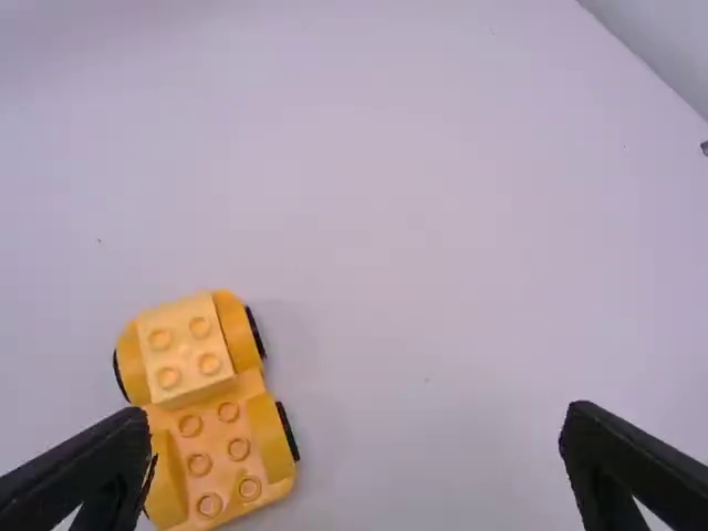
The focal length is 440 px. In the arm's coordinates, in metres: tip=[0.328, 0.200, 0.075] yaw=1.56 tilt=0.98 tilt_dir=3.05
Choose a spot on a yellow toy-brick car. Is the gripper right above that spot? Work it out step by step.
Yellow toy-brick car: at (188, 356)
Spot straight below the gripper: (330, 474)
Gap right in the picture ≈ -0.059 m
Gap up in the picture ≈ 0.039 m
Picture right, in the arm's axes = (cos(yaw), sin(yaw)) = (cos(1.56), sin(1.56)) = (0.011, 1.000)
Picture up, in the arm's axes = (-sin(yaw), cos(yaw)) = (-1.000, 0.011)
Move = gap right × picture right + gap up × picture up = -0.059 × (0.011, 1.000) + 0.039 × (-1.000, 0.011) = (-0.040, -0.059) m
Target = tip + move = (0.328, 0.200) + (-0.040, -0.059) = (0.288, 0.141) m
Distance to move = √((-0.040)² + (-0.059)²) = 0.071 m
Lined up (within 0.02 m)? 0.071 ≥ 0.02, so no
